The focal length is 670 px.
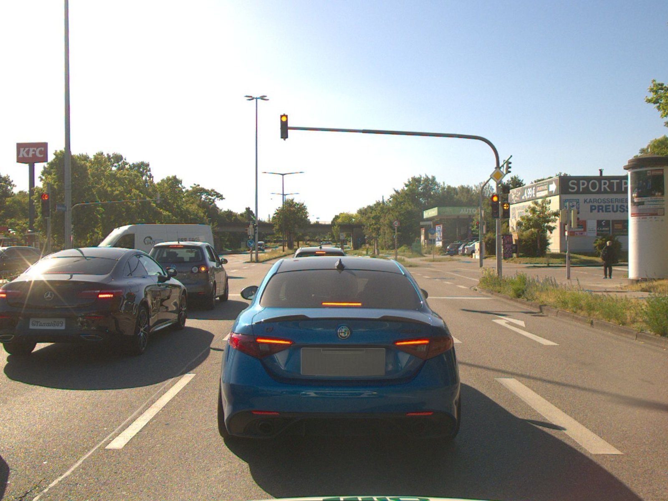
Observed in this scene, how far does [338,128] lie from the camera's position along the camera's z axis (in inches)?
967

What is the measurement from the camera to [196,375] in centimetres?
796

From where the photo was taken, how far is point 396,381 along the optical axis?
4552mm

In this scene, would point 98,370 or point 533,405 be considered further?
point 98,370

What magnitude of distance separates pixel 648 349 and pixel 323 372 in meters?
7.93

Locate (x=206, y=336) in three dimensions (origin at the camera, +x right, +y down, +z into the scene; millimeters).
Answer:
(-2139, 1377, 11307)

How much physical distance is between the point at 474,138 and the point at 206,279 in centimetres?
1304

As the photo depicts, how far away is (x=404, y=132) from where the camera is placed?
24657mm

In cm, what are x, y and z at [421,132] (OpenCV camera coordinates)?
(321, -412, 2472)

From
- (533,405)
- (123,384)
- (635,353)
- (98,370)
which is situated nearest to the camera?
(533,405)

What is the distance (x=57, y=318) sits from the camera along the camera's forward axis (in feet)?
27.7

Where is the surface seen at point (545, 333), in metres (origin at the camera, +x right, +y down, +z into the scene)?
(3.92, 1.47, 12.44)

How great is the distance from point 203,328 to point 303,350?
27.1 ft

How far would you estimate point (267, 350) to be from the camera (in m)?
4.57

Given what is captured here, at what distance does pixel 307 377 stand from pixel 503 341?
24.5 ft

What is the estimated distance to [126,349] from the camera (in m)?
9.30

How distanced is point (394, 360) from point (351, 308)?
47 cm

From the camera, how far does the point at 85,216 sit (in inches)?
2778

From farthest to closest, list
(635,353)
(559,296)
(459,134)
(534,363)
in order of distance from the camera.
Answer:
1. (459,134)
2. (559,296)
3. (635,353)
4. (534,363)

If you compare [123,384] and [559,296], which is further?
[559,296]

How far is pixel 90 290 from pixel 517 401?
5295 mm

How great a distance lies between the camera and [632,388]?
24.7 feet

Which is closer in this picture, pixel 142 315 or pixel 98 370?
pixel 98 370
